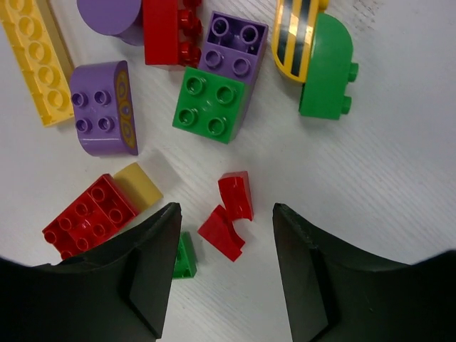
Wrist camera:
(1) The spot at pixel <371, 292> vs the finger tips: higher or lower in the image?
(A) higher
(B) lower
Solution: B
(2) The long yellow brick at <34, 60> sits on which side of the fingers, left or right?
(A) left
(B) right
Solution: A
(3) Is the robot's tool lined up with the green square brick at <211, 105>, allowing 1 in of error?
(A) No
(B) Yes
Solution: A
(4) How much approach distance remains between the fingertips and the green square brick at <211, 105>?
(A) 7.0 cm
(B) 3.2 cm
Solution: B
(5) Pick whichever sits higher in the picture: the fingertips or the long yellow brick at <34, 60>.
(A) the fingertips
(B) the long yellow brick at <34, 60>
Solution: B
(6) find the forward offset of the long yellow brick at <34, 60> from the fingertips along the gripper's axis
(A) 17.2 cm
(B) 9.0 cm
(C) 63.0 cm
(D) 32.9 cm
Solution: B
